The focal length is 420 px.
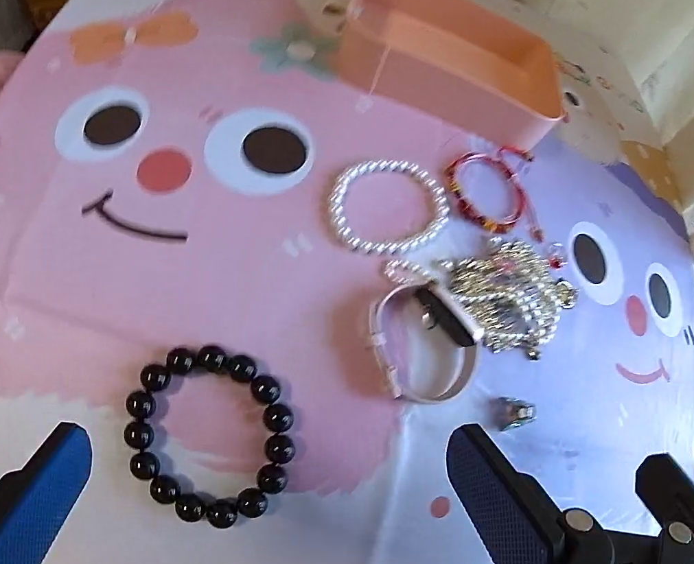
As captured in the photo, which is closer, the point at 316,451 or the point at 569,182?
the point at 316,451

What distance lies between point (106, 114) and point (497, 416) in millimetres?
318

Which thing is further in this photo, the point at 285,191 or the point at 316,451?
the point at 285,191

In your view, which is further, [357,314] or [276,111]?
[276,111]

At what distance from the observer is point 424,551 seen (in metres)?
0.198

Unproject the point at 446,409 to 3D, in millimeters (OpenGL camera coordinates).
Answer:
(58, -70, -227)

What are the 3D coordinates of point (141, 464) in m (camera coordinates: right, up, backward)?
(-0.095, -0.088, -0.171)

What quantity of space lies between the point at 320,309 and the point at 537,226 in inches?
6.89

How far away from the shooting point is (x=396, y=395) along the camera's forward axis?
0.673 feet

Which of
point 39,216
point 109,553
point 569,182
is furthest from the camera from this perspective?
point 569,182

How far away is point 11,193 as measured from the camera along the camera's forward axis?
0.675 ft

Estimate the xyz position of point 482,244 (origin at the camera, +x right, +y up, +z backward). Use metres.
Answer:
(0.090, 0.025, -0.268)

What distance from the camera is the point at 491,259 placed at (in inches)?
9.99

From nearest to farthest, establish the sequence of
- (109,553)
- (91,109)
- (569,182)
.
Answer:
(109,553)
(91,109)
(569,182)

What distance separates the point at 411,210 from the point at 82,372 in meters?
0.215

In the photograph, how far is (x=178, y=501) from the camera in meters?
0.171

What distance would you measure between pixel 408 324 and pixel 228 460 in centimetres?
12.2

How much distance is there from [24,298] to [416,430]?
0.770ft

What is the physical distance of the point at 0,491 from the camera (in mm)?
58

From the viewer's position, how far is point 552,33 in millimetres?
413

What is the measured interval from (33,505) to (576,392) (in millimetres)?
296

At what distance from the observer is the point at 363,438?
0.211 meters

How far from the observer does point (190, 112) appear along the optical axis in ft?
0.829
